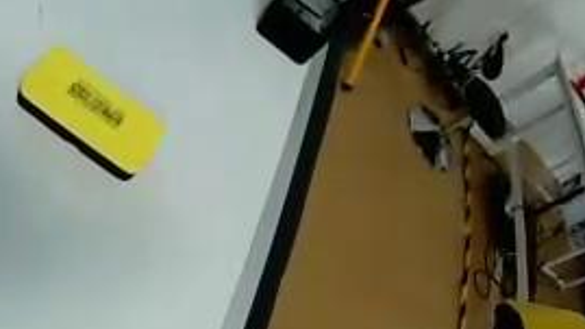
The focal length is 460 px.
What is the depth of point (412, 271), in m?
1.660
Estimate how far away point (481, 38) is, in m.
2.702
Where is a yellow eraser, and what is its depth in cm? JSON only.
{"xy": [66, 94], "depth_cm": 30.9}
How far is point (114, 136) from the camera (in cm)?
31.9
